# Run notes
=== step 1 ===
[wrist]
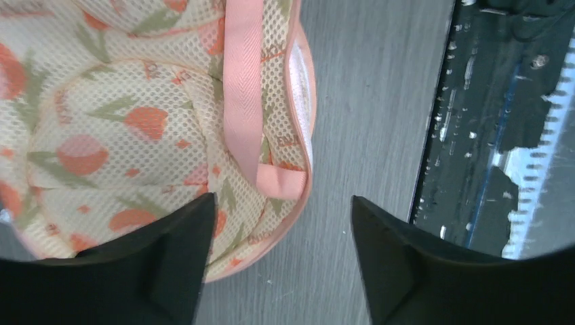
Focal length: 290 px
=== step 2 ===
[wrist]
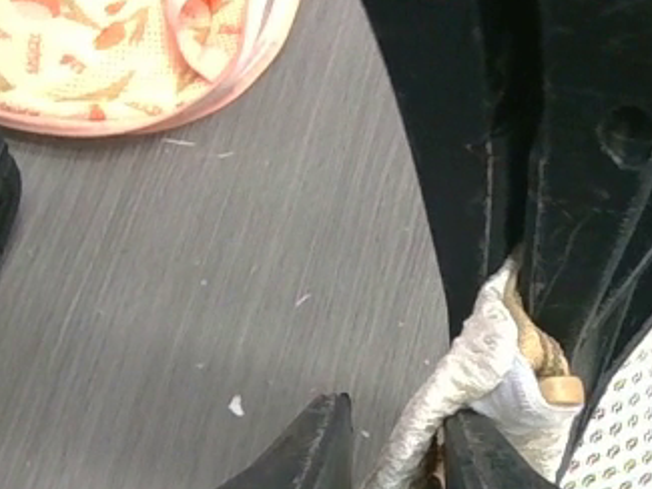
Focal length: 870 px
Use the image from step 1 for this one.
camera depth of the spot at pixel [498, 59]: 223mm
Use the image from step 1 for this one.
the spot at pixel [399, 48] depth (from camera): 205mm
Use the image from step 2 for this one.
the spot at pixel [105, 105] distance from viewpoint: 469mm
